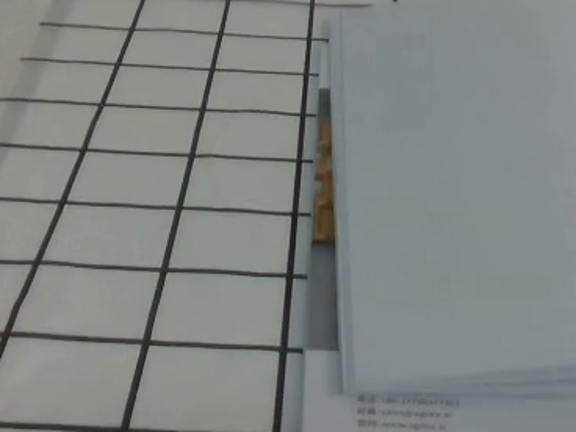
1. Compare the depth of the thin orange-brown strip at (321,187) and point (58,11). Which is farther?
point (58,11)
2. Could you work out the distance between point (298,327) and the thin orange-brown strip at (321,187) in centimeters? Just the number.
8.8
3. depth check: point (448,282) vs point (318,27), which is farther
point (318,27)
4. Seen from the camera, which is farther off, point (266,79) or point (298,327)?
point (266,79)
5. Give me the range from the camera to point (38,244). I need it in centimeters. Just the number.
40.1
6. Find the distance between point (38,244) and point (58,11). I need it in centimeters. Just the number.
22.7
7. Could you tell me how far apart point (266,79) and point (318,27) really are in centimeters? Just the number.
6.8
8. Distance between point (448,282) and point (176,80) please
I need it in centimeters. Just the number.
21.9
